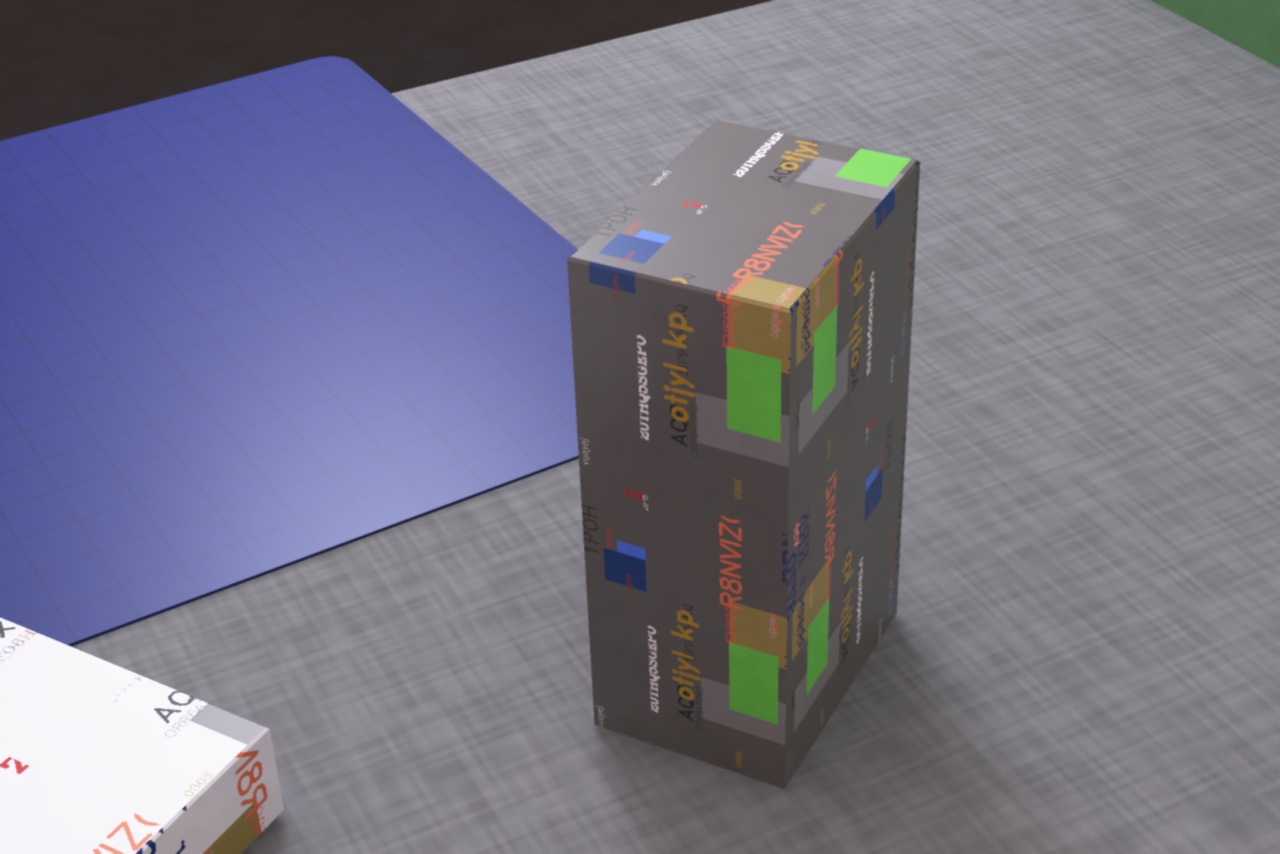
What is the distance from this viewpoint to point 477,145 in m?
0.93

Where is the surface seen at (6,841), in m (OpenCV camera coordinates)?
(-0.166, 0.108, 0.536)

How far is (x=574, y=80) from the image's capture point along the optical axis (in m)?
0.99

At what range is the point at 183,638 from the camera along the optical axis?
65.4 centimetres

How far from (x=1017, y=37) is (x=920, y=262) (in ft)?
0.75

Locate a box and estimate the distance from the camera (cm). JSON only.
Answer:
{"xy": [743, 440], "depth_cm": 52.7}

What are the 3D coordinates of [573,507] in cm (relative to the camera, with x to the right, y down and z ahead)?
(-2.3, 2.8, 70.5)

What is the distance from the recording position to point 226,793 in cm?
55.9

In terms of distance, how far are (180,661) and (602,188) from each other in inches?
13.10

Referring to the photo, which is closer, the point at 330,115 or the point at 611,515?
the point at 611,515

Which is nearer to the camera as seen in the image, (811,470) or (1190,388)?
(811,470)

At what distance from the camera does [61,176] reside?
0.92m

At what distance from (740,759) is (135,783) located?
0.17m

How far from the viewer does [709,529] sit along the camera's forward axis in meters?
0.55

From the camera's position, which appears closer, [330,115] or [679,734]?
[679,734]

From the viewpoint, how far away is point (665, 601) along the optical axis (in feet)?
1.88

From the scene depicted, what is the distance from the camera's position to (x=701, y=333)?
51.5 cm

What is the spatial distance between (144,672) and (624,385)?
0.668 ft
